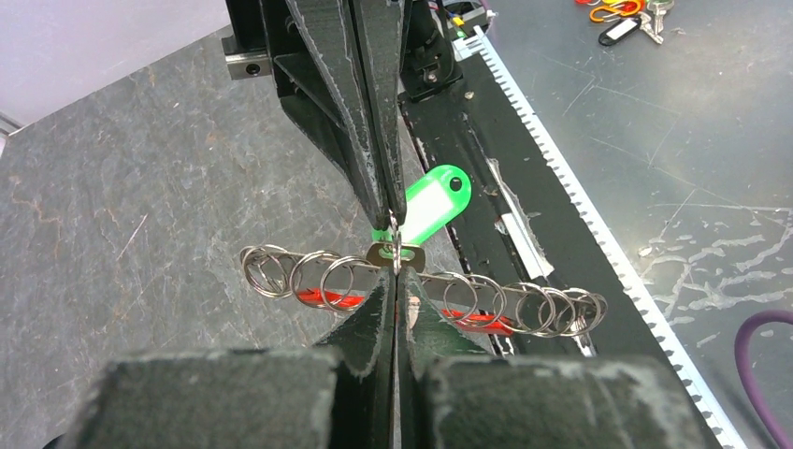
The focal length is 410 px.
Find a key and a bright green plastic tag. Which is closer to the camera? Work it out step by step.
Key: pixel (645, 18), depth ≈ 43.7 cm
Bright green plastic tag: pixel (439, 194), depth ≈ 16.9 cm
Comparison: 16.9 < 43.7
Closer: bright green plastic tag
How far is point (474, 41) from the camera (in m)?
0.51
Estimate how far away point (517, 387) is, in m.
0.03
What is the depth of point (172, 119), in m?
0.62
